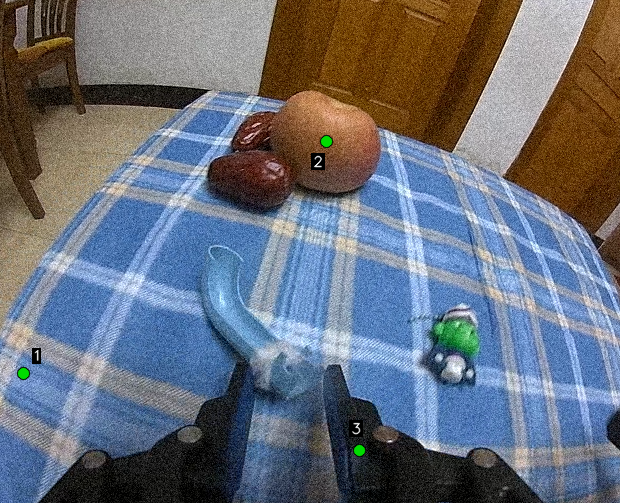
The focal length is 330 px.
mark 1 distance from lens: 9.5 cm
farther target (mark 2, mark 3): Mark 2
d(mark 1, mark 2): 20.3 cm
